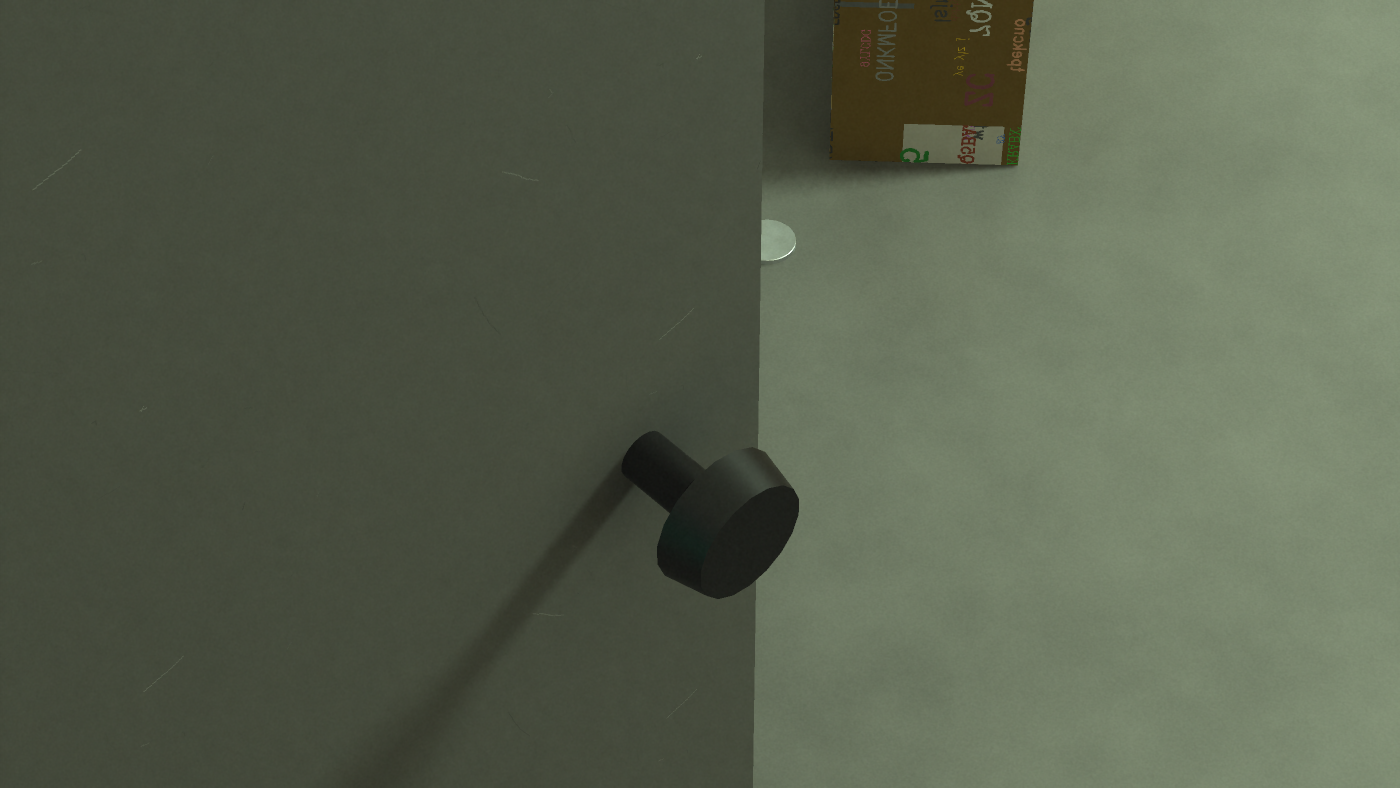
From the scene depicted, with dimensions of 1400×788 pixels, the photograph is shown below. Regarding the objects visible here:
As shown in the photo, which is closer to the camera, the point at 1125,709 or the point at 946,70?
the point at 1125,709

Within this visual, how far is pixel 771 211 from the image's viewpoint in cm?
101.5

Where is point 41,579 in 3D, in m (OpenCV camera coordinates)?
(-0.097, 0.027, 0.471)

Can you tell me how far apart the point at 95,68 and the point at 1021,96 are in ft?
2.018

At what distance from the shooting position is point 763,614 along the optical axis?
90.7 centimetres

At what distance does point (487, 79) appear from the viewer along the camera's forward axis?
0.480 m

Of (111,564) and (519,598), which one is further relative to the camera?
(519,598)

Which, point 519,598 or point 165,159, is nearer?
point 165,159

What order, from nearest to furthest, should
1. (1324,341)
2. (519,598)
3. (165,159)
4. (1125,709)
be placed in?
(165,159)
(519,598)
(1125,709)
(1324,341)

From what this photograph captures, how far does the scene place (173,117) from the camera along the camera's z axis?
435mm

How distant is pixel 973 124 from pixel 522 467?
49.1cm

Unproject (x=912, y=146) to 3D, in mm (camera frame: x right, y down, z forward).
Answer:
(68, -79, 1023)

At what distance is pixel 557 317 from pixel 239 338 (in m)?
0.072

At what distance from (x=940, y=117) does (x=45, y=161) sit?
61.5cm

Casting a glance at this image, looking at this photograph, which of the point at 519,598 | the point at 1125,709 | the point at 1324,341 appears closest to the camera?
the point at 519,598

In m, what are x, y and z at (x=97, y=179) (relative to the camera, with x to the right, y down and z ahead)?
(-0.081, -0.029, 0.431)

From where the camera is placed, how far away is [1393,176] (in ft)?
3.362

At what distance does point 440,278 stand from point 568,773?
0.502 feet

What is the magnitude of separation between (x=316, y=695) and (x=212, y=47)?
5.77 inches

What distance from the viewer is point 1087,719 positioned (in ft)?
2.895

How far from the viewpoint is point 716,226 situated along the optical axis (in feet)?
1.800

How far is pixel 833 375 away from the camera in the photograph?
96.8 centimetres

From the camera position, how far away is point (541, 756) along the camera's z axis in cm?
61.0
